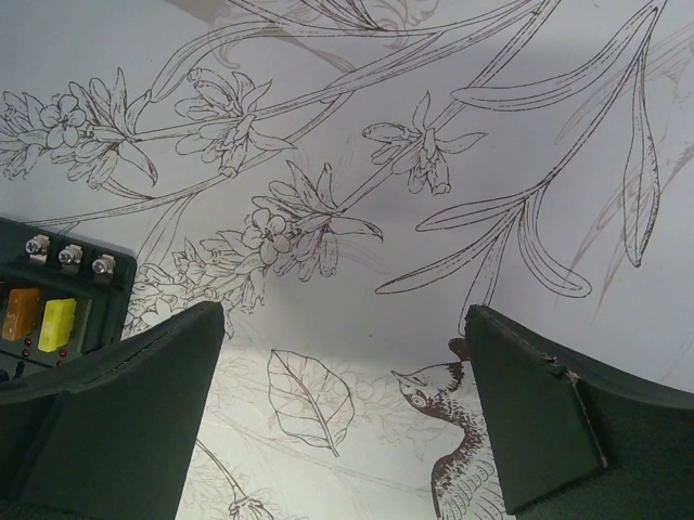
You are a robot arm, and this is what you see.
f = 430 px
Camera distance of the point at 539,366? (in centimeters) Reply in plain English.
Looks like 9.4 cm.
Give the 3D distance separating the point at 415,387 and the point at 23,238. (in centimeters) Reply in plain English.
Approximately 17.6 cm.
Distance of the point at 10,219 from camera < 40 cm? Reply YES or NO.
YES
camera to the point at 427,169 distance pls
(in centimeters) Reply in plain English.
16.7 cm.
